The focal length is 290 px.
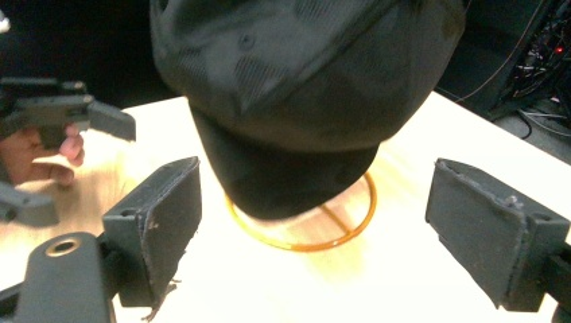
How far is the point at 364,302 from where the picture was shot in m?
0.224

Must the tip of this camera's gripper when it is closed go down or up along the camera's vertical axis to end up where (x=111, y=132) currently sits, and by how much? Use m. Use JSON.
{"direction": "up", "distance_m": 0.031}

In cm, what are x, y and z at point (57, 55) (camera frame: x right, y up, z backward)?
(-66.8, 30.9, -85.2)

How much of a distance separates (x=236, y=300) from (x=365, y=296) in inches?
3.94

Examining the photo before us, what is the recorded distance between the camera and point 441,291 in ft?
0.763

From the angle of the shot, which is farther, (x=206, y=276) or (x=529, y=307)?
(x=206, y=276)

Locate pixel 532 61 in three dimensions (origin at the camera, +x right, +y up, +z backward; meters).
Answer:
(1.189, 0.480, -1.396)

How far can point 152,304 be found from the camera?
0.069 meters

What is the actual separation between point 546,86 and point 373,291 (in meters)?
1.908

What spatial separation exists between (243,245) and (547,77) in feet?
6.223

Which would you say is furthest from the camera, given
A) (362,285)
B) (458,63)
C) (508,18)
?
(458,63)

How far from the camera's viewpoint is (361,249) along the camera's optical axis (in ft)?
0.850

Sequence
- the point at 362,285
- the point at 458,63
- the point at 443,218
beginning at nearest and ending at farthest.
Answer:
the point at 443,218
the point at 362,285
the point at 458,63

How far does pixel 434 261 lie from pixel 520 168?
0.197m

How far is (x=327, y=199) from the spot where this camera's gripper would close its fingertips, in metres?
0.168

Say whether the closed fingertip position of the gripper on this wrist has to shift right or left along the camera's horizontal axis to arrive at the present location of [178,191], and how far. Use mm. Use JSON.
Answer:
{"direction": "left", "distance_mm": 37}

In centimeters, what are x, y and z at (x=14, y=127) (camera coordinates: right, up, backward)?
(-20.5, 2.6, -22.0)

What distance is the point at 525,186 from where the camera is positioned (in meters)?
0.327

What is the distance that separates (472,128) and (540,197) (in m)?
0.129

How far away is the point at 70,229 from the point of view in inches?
10.39

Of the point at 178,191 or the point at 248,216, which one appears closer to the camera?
the point at 178,191

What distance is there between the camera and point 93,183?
0.307 metres

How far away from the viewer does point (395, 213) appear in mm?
291

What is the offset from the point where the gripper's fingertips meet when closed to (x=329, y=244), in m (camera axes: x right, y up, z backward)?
(0.030, -0.067, -0.145)

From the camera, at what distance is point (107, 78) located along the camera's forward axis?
3.186 ft

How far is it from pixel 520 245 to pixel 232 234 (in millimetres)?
231

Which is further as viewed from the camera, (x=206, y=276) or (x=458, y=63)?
(x=458, y=63)
